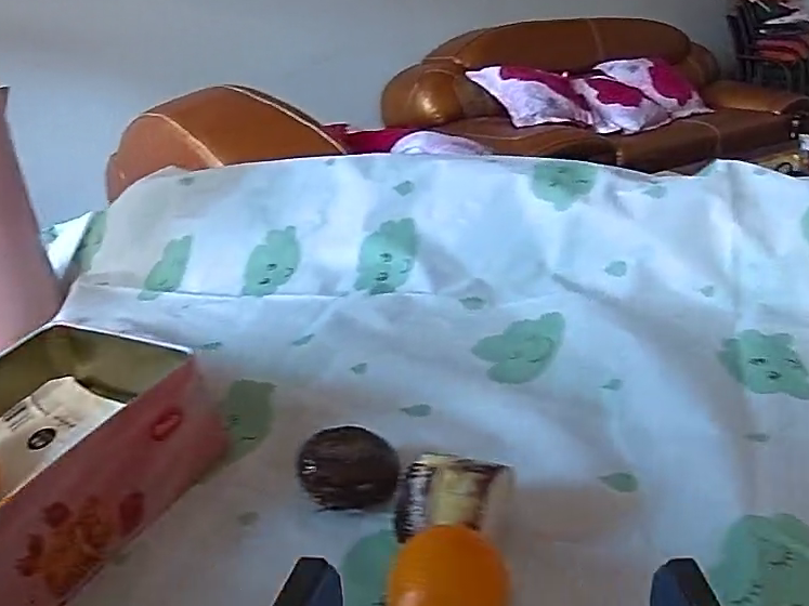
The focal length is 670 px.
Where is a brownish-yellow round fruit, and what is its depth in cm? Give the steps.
Location: (451, 575)
Edges: (387, 592), (508, 592)
Size in pixels = 508 - 387 = 121 px
Physical size: about 3.4 cm
Depth = focal length * physical size / size in pixels = 670 * 3.4 / 121 = 18.8 cm
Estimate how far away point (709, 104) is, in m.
3.097
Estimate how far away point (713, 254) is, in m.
0.368
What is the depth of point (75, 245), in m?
0.506
